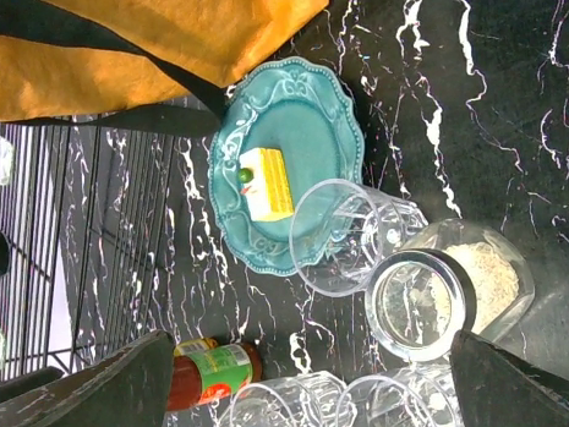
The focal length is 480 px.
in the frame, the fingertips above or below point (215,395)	Above.
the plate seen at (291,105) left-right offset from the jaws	2.3 cm to the left.
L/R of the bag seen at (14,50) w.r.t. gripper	Left.
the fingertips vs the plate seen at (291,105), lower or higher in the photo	Lower.
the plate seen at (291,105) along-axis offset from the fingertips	34.6 cm.
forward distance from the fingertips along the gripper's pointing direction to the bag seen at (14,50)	27.3 cm.
